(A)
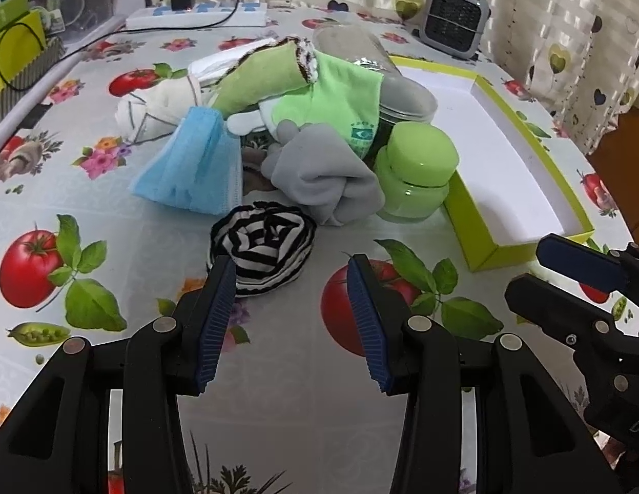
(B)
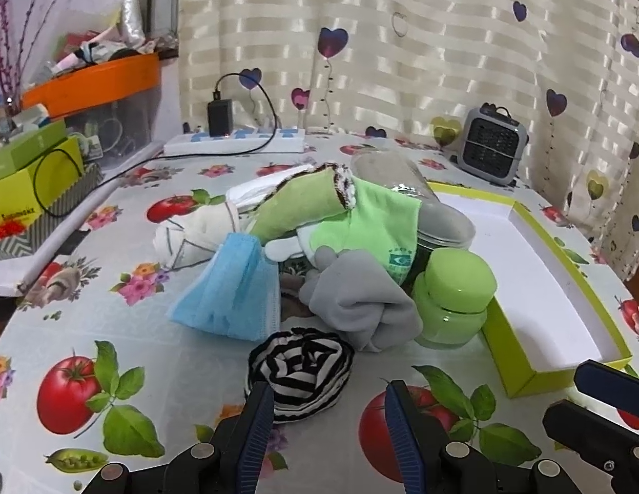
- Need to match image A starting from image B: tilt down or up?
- Down
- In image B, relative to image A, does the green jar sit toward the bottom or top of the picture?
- Bottom
